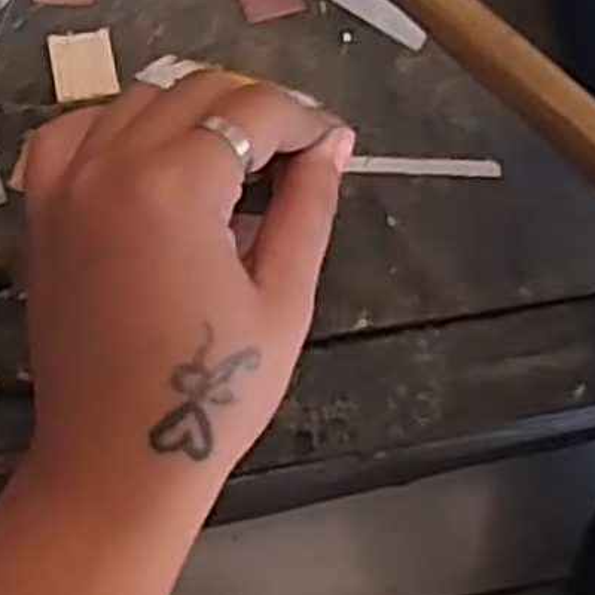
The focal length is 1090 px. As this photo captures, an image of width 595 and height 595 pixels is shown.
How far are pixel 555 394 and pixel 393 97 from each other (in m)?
0.103

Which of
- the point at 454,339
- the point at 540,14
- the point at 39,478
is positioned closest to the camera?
the point at 39,478

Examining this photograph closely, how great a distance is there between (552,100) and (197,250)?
0.104 meters

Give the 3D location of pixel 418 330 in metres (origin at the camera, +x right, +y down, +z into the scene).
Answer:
(0.035, 0.009, 0.326)

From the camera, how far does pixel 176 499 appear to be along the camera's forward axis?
0.261 m

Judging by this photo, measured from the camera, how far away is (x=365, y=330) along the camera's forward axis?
32.6 centimetres

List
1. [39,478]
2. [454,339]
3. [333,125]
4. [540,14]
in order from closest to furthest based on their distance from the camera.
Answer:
[39,478] < [333,125] < [454,339] < [540,14]

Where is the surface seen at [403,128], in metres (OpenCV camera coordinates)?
(0.033, -0.053, 0.342)

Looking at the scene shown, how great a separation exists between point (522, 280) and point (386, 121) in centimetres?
6.4

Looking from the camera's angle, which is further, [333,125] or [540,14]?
[540,14]

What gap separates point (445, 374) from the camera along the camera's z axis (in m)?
0.321

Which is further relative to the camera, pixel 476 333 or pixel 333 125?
pixel 476 333

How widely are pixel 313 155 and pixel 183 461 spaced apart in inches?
3.51

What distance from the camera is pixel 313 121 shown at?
0.942ft

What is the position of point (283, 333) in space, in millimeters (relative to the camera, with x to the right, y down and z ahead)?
(-4, 9, 274)

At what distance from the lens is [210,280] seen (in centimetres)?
25.5

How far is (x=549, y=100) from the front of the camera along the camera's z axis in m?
0.287

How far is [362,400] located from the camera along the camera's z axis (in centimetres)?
31.8

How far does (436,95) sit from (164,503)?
162mm

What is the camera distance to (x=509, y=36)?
296mm

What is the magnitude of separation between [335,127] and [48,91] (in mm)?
95

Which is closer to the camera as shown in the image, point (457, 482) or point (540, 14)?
point (540, 14)

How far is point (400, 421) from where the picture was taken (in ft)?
1.035
